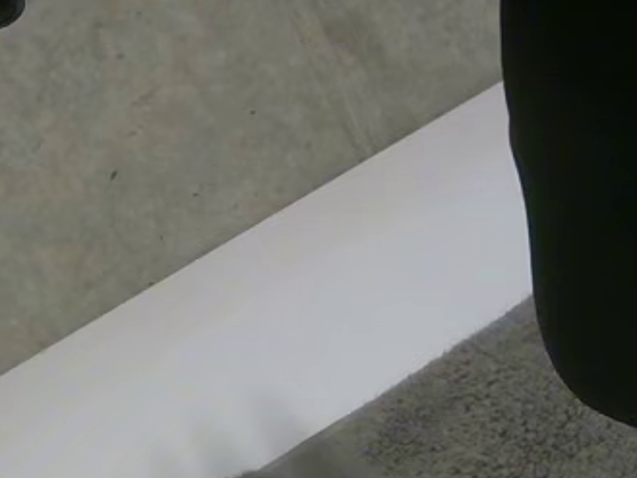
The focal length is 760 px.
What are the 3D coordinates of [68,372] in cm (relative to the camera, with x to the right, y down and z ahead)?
(-19.3, 10.4, 56.7)

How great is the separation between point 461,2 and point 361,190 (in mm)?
202

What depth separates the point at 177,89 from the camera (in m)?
0.633

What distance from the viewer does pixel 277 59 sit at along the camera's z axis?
2.157 feet

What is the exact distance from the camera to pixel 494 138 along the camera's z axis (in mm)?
631

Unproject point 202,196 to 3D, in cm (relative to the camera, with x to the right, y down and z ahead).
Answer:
(-10.2, -3.7, 65.6)

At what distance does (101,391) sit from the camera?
51.6 cm

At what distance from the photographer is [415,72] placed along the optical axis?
0.701m

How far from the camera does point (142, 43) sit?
0.617 m

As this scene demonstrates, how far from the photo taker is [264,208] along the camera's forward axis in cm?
67.5

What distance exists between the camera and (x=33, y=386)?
56.9 centimetres

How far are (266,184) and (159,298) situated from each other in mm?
139

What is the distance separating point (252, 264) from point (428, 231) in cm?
14.8

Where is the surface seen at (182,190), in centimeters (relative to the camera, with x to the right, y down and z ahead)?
(-11.7, -4.1, 64.9)

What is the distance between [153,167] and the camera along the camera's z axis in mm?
637

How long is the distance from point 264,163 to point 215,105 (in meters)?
0.066

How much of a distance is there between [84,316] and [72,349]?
4.2cm
